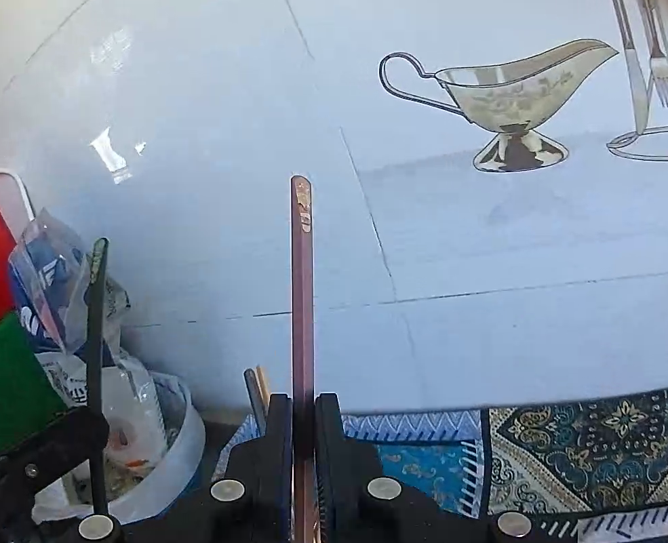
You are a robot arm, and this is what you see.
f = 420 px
Question: Can you tell if the surface at 336,124 is more than 10 cm away from the camera? Format: JSON
Answer: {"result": true}

Question: Quick one: depth of the surface at 340,192 (cm)? Round it. Format: JSON
Answer: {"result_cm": 26}

Question: am i right that the surface at 461,329 is further from camera than the surface at 526,22
Format: JSON
Answer: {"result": true}

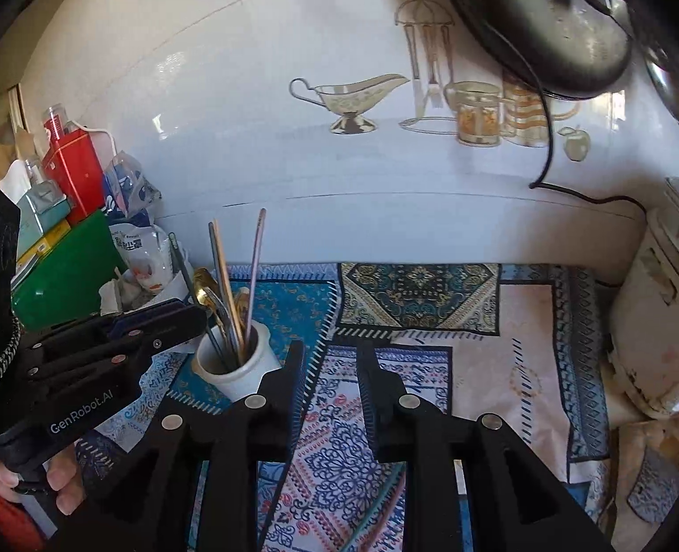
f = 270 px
Question: Can you tell if the surface at 181,107 is more than 20 cm away from the camera? Format: JSON
Answer: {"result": true}

Question: Quick one: depth of the surface at 400,210 (cm)? Round it. Format: JSON
Answer: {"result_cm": 34}

Question: am i right that the surface at 160,462 is further from camera than the surface at 473,260
Format: JSON
Answer: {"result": false}

